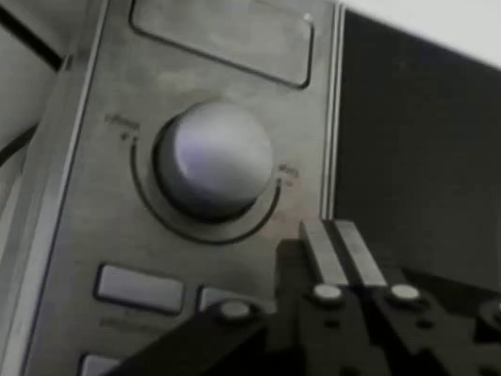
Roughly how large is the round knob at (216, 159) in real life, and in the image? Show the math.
Real size ≈ 3.3 cm
Endpoints: (167, 202), (259, 122)
Size in the image = sqrt((259 - 167)^2 + (202 - 122)^2) = 122 px
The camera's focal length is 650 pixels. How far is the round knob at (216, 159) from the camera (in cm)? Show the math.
Depth = focal length * real size / size in the image = 650 * 3.3 / 122 = 17.6 cm
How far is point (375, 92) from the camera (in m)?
0.216
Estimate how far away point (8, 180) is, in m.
0.449
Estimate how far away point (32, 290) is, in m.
0.155
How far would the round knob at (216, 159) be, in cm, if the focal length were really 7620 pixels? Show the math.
Depth = focal length * real size / size in the image = 7620 * 3.3 / 122 = 206.1 cm
